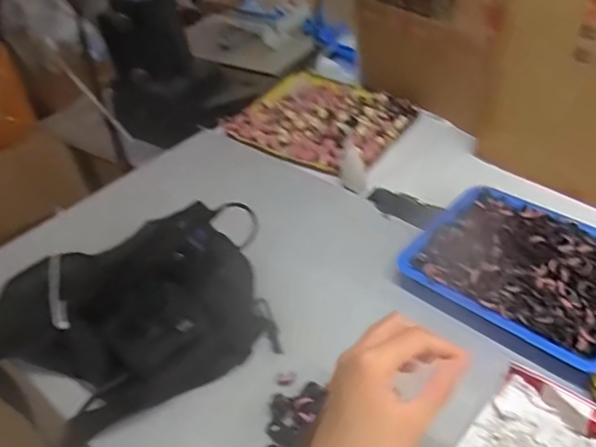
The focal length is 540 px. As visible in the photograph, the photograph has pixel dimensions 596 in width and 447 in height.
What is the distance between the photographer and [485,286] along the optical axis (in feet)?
1.651

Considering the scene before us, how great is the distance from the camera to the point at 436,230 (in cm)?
58.0

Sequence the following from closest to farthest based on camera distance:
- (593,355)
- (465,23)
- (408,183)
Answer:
1. (593,355)
2. (465,23)
3. (408,183)

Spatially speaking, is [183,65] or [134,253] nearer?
[134,253]

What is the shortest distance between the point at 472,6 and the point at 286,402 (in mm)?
483

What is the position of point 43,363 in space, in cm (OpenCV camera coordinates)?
(-23.0, 12.7, 50.9)

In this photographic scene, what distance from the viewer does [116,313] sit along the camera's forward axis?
1.701 ft

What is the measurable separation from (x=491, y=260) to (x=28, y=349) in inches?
17.63

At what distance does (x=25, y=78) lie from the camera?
1.683 meters

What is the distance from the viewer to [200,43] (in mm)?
1239

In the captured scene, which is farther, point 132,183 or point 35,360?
point 132,183

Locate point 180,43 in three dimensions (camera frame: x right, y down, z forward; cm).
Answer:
(-21.8, -33.6, 103.5)

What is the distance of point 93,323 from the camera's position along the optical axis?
0.516m

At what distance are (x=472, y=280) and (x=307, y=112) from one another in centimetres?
41.1

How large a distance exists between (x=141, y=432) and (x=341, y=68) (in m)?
0.682

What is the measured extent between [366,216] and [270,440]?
291mm

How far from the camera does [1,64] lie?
1817 mm

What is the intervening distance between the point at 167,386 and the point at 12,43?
1.473 meters

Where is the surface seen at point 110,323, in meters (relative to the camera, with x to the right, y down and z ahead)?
(-0.172, 0.093, 0.515)

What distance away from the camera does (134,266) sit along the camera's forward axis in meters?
0.534

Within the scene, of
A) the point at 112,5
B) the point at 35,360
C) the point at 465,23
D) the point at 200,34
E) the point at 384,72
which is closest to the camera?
the point at 35,360

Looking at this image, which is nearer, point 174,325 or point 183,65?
point 174,325

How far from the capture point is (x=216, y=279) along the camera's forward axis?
1.736ft
